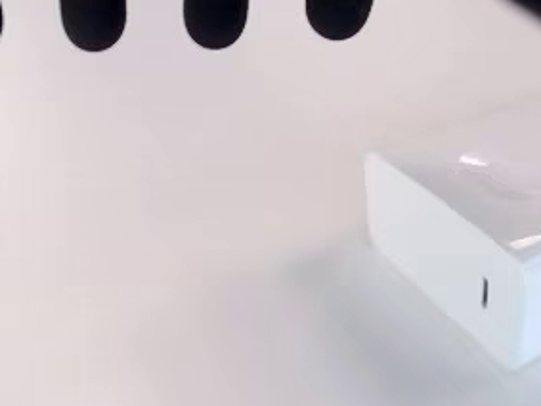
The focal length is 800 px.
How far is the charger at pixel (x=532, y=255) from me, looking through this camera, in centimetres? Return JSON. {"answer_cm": 15.2}
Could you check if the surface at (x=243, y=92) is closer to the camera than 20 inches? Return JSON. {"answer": true}
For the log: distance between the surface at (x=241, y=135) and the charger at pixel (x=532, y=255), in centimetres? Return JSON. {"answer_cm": 13.2}
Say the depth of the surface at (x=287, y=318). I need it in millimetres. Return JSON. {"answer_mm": 184}
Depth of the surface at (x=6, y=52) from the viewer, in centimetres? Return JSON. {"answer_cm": 37.3}
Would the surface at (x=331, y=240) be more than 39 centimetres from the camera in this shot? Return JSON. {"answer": false}
